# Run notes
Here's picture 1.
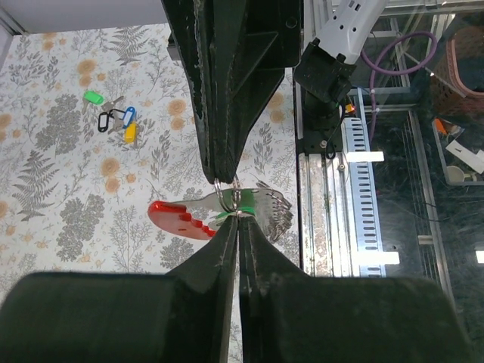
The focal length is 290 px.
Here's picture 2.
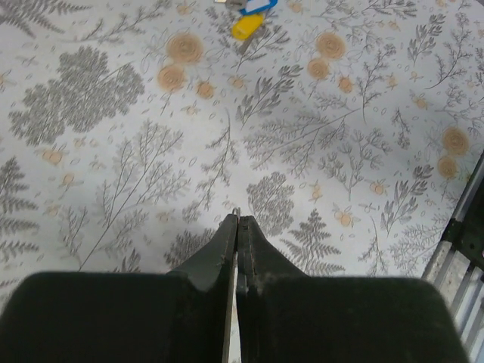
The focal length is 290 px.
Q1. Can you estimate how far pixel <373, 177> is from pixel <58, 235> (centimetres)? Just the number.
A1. 33.2

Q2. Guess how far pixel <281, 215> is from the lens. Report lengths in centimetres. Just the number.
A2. 30.9

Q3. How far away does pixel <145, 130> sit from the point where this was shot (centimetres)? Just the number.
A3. 30.0

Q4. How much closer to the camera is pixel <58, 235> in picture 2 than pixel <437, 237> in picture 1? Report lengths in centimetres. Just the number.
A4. 20.9

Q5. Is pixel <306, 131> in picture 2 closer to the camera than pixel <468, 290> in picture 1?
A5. Yep.

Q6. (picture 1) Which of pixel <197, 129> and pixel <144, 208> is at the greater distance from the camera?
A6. pixel <144, 208>

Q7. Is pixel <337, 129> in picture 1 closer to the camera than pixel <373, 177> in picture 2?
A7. Nope.

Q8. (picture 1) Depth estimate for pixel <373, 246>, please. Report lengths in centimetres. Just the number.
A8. 47.9

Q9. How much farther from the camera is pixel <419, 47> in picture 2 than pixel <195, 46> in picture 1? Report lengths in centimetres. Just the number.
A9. 28.4

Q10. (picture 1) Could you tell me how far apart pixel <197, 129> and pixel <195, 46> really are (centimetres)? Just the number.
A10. 3.3

